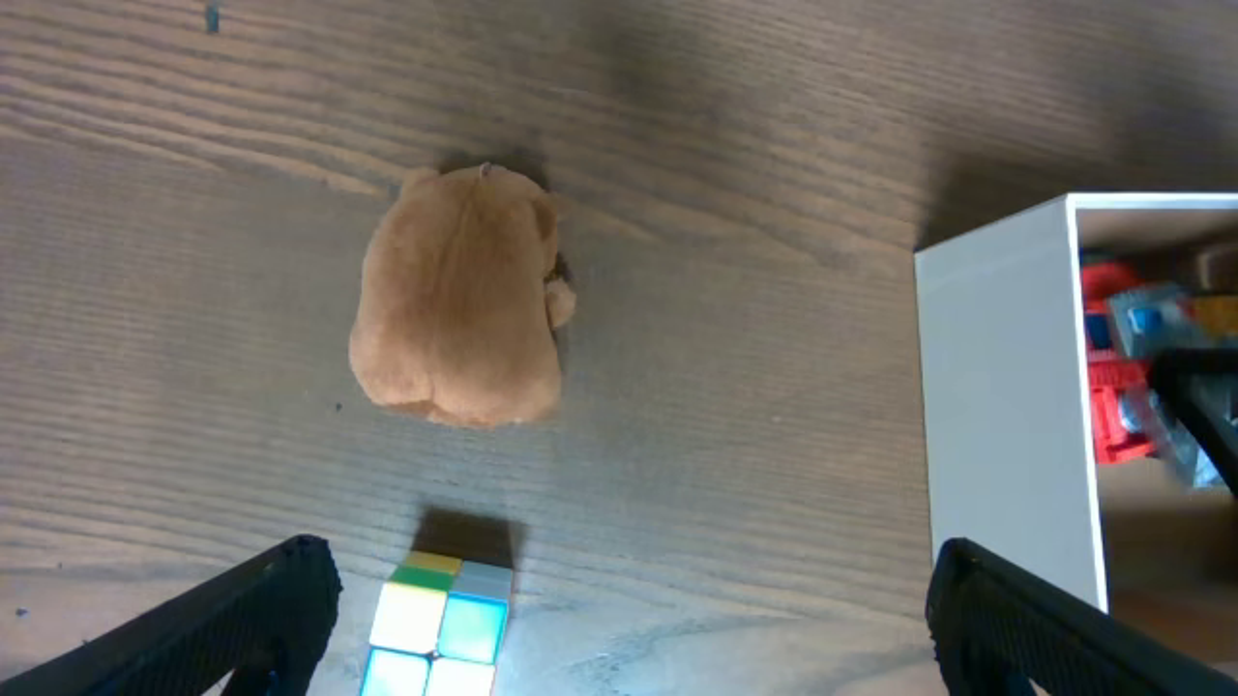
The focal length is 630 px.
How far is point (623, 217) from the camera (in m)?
0.321
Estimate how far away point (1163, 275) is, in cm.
35.7
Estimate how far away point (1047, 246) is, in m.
0.250
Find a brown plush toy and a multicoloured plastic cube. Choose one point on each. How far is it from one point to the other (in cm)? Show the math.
Brown plush toy: pixel (453, 358), depth ≈ 22.8 cm
Multicoloured plastic cube: pixel (440, 617), depth ≈ 25.2 cm
Offset in the image plane ≈ 10.5 cm
Depth offset = 25.2 - 22.8 = 2.4 cm
Distance = √(offset in the image plane² + depth offset²) = √(10.5² + 2.4²) = 10.8 cm
